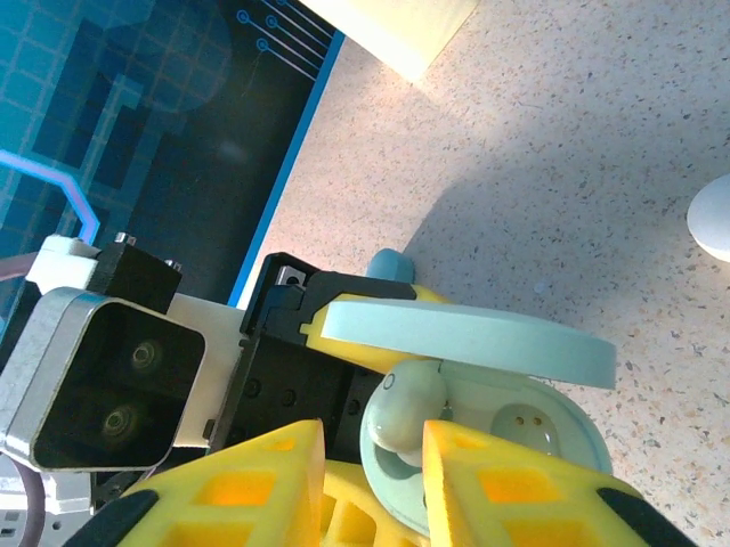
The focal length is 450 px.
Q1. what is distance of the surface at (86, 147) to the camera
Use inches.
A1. 22.4

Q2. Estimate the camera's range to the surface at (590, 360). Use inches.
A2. 2.7

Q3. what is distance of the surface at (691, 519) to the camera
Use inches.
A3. 7.6

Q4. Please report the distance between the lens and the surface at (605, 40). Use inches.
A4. 12.0

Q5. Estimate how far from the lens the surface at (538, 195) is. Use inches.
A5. 12.1

